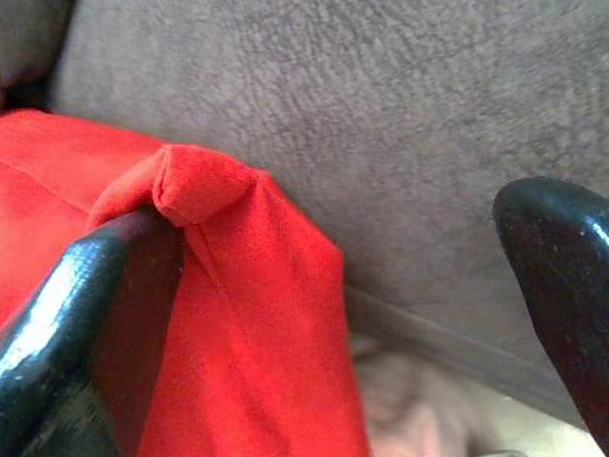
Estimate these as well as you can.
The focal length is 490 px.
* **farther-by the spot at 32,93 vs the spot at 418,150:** 4 inches.
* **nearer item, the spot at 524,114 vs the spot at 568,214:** The spot at 568,214.
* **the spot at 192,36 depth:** 7 inches.
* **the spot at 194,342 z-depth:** 4 inches.
